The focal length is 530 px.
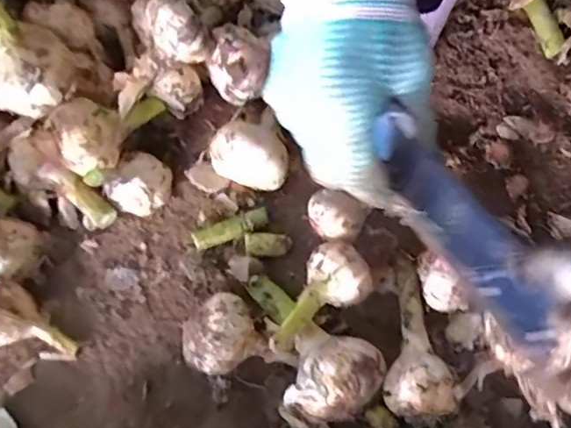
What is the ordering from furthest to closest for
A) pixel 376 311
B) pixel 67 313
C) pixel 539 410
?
pixel 67 313
pixel 376 311
pixel 539 410

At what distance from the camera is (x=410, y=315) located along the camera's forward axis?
1.253ft

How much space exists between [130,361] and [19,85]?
20.3cm

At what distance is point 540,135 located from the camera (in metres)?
0.415

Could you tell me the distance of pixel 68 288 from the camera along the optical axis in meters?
0.454

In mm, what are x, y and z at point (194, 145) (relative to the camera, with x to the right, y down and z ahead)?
(-70, -54, 462)

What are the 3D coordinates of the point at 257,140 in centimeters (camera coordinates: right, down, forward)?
(-1.7, -5.1, 39.7)

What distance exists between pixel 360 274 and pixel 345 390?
3.21 inches

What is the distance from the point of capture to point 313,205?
394 mm

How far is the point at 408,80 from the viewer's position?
243 millimetres

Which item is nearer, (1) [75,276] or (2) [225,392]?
(2) [225,392]

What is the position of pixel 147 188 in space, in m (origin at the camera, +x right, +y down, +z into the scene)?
(-0.098, -0.017, 0.426)

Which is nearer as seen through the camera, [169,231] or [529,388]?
[529,388]

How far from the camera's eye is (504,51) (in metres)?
0.442

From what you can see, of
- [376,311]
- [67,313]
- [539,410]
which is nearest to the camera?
[539,410]

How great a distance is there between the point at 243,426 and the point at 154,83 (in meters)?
0.260

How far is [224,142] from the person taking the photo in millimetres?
404

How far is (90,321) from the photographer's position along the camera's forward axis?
0.441 meters

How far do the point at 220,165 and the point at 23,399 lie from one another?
0.227 metres

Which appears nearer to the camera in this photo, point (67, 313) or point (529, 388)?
point (529, 388)

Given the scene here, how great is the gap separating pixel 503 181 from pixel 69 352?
1.184 feet

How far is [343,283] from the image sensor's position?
1.219ft

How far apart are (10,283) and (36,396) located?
0.088 m
